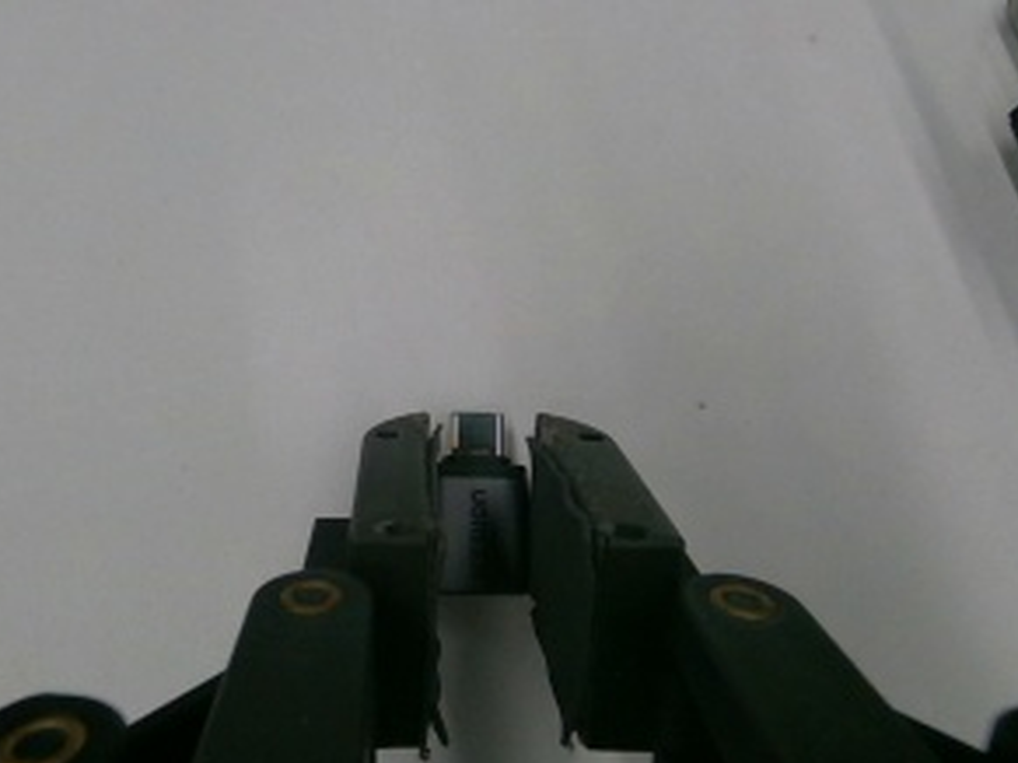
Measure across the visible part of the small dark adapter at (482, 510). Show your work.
Real size ≈ 2.2 cm
Opposite edges: (482, 414), (482, 593)
Size in the image = 593 − 414 = 179 px
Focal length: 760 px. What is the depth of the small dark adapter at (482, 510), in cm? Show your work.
Distance = focal length × real size / size in the image = 760 × 2.2 / 179 = 9.3 cm
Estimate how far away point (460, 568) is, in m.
0.088
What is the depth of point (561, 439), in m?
0.089
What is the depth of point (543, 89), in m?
0.135
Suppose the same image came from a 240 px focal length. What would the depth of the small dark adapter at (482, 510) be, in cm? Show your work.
Distance = focal length × real size / size in the image = 240 × 2.2 / 179 = 2.9 cm
